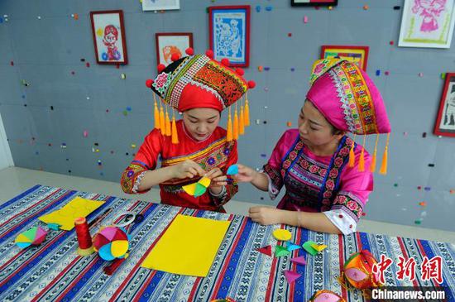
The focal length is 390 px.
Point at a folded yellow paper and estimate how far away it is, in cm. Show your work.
Pixel: (188, 246)
Opposite edges: (142, 266), (230, 222)
Size in the image = sqrt((230 - 142)^2 + (266 - 222)^2) = 98 px
True size ≈ 32.2 cm
Distance = focal length * true size / size in the image = 390 * 32.2 / 98 = 128.1 cm
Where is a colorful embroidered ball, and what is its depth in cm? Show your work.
Pixel: (361, 270)
Opposite edges: (357, 252), (363, 289)
Size in the image = sqrt((363 - 357)^2 + (289 - 252)^2) = 37 px
True size ≈ 10.5 cm
Distance = focal length * true size / size in the image = 390 * 10.5 / 37 = 110.7 cm
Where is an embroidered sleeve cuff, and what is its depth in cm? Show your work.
Pixel: (342, 221)
Opposite edges: (326, 211), (355, 231)
Size in the image = sqrt((355 - 326)^2 + (231 - 211)^2) = 35 px
True size ≈ 11.9 cm
Distance = focal length * true size / size in the image = 390 * 11.9 / 35 = 132.6 cm
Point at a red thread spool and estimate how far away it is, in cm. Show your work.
Pixel: (83, 237)
Opposite edges: (79, 217), (87, 255)
Size in the image = sqrt((87 - 79)^2 + (255 - 217)^2) = 39 px
True size ≈ 12.3 cm
Distance = focal length * true size / size in the image = 390 * 12.3 / 39 = 123.0 cm
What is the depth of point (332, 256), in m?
1.213
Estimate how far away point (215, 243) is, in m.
1.276
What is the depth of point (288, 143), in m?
1.579
